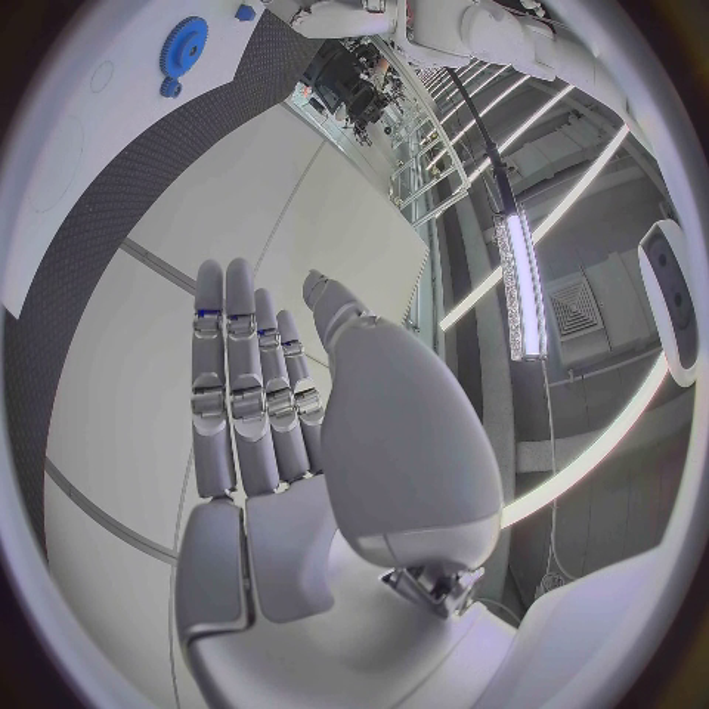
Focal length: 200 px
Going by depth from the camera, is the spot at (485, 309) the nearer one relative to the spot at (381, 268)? No
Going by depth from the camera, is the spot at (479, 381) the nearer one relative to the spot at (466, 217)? Yes
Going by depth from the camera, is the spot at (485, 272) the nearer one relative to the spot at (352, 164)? No
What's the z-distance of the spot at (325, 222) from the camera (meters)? 1.08 m
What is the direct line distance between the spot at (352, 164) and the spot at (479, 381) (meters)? 2.12 m
